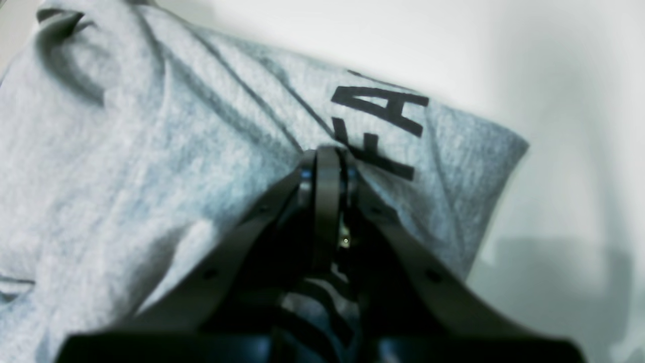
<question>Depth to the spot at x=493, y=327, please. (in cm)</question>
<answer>It's about 5.2cm away.</answer>
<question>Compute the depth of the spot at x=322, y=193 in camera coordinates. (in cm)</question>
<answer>9.4cm or so.</answer>
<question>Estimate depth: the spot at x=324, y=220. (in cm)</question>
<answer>Its depth is about 9.5cm.</answer>
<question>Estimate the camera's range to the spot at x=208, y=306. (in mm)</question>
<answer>Somewhere near 54mm.</answer>
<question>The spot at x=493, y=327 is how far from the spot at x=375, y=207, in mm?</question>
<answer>Estimated: 45mm.</answer>
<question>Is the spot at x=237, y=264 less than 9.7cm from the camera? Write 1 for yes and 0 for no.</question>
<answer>1</answer>
